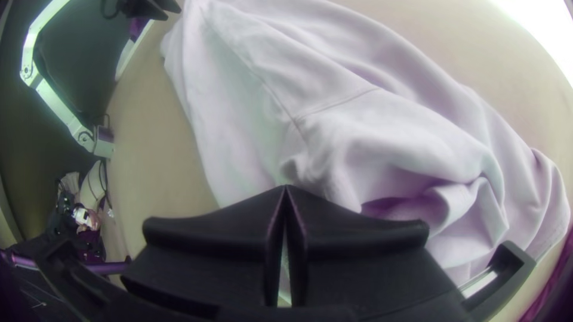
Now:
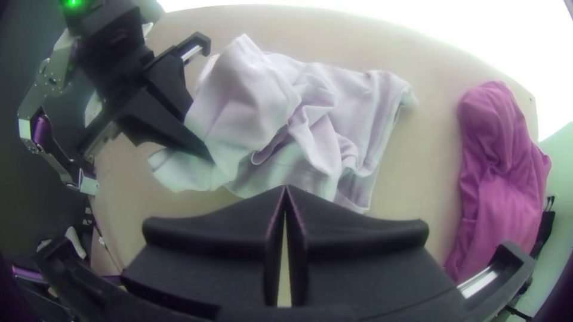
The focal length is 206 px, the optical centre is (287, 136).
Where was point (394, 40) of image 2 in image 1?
[555, 92]
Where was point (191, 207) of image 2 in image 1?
hidden
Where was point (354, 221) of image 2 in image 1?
on the gripper
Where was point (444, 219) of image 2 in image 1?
out of view
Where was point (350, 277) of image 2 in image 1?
on the gripper
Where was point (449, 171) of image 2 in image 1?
out of view
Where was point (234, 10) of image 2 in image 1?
out of view
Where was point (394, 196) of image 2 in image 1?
out of view
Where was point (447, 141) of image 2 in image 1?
out of view
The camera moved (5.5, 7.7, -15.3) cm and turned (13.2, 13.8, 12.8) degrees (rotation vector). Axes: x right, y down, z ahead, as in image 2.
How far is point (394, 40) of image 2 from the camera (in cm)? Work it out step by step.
In image 1: (555, 92)
Lens distortion: too large to triangulate
Estimated depth ≈ 27.7 cm
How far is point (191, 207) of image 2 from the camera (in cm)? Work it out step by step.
In image 1: hidden, so can't triangulate
Estimated depth ≈ 28.6 cm
